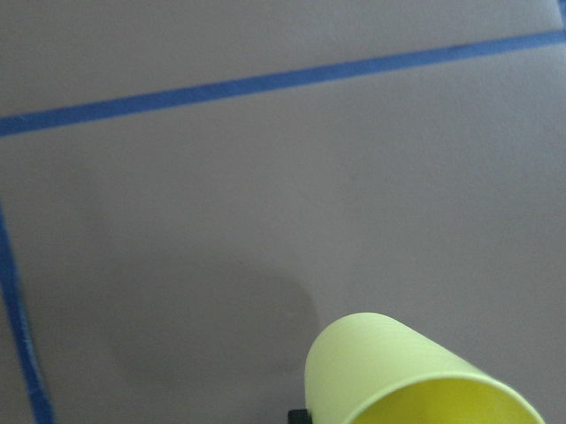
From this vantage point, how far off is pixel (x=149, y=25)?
23.4 cm
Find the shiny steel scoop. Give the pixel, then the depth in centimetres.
I'd need a view that shows the shiny steel scoop, and this one doesn't.
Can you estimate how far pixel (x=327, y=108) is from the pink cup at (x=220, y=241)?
I can't spot any pink cup.
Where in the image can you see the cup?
(x=402, y=376)
